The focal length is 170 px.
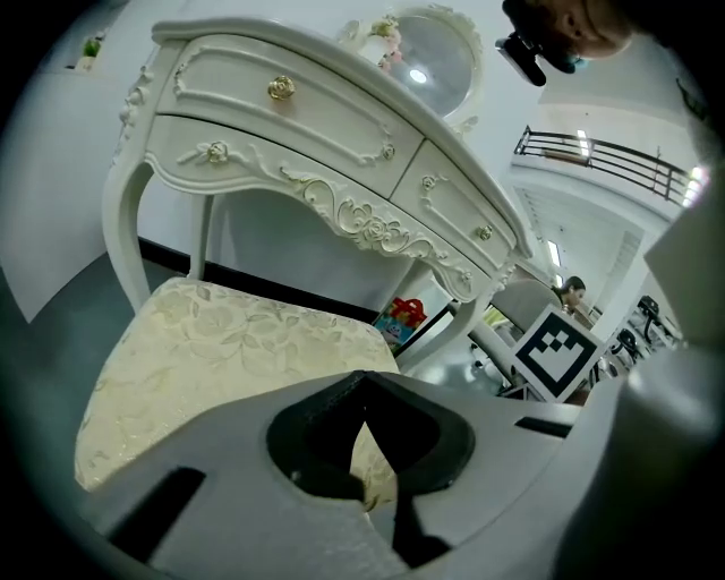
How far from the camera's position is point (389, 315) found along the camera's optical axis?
2.549ft

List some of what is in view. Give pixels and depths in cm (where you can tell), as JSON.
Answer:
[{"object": "white carved dressing table", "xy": [339, 148], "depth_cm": 19.1}, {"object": "oval mirror", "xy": [436, 68]}]

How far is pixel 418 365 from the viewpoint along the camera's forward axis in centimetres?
61.4

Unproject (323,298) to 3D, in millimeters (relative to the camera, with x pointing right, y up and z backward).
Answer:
(-197, -57, -845)

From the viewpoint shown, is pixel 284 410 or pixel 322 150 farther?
pixel 322 150

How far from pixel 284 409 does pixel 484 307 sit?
0.608 meters

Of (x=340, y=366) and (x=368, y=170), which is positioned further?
(x=368, y=170)

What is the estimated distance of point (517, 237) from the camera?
330 millimetres

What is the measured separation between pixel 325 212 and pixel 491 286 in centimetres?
48.6

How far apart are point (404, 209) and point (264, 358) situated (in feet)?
0.945

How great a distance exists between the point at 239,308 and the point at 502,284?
0.646m

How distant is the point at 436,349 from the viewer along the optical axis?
565 millimetres

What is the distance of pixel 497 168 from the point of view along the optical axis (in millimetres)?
630

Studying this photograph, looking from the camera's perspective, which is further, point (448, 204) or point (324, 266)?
point (324, 266)

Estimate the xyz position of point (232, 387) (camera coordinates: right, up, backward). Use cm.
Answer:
(-10.6, -8.3, -10.8)

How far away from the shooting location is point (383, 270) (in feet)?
2.753

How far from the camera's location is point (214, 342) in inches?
4.97

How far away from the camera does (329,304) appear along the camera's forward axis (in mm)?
871
